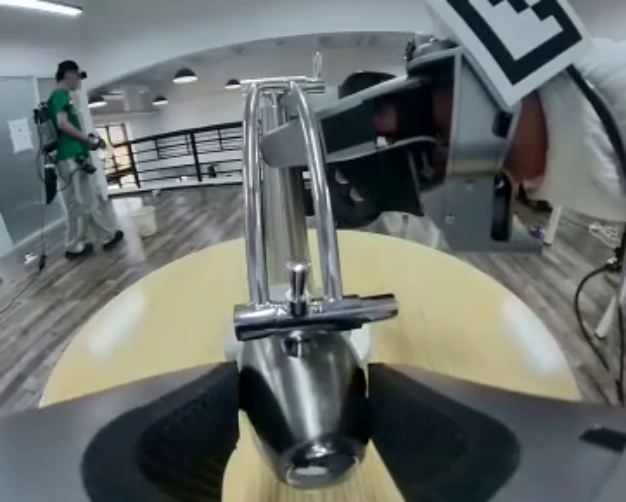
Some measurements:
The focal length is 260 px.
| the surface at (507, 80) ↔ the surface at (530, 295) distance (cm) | 187 |
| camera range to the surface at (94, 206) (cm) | 218 |
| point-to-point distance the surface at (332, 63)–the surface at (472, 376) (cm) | 612 |
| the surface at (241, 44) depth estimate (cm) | 309 |
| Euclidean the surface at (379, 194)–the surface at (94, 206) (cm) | 309 |
